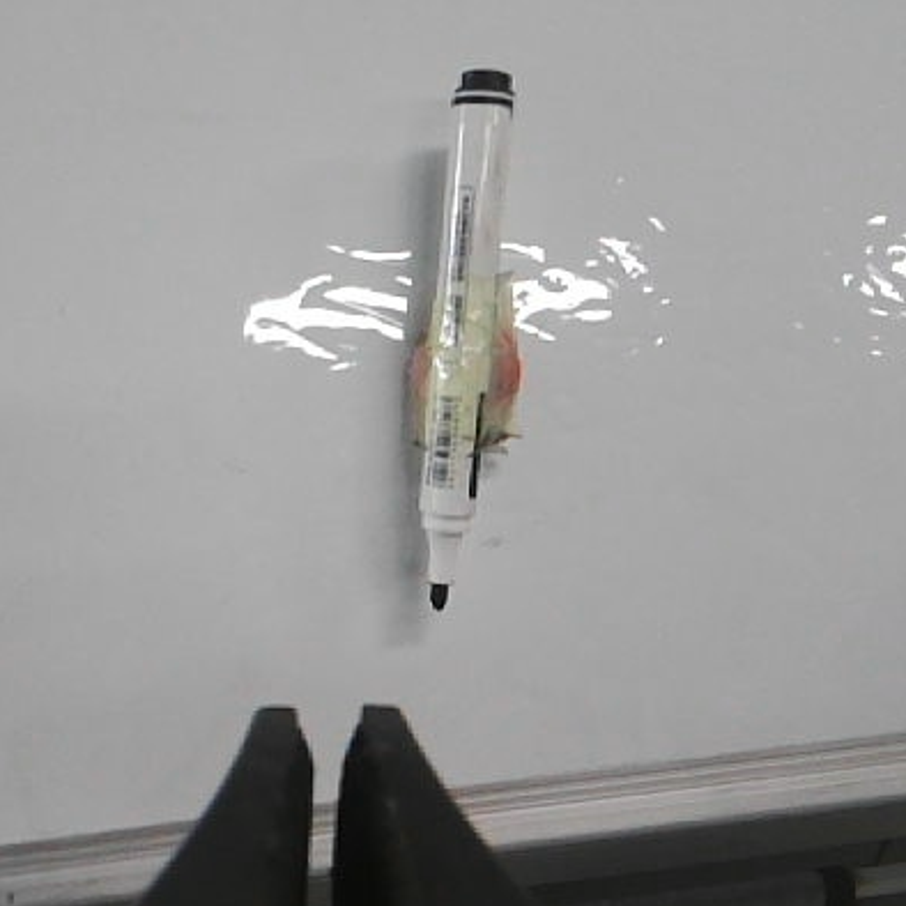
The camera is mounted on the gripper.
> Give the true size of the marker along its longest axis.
0.13 m
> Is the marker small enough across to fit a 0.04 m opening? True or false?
True
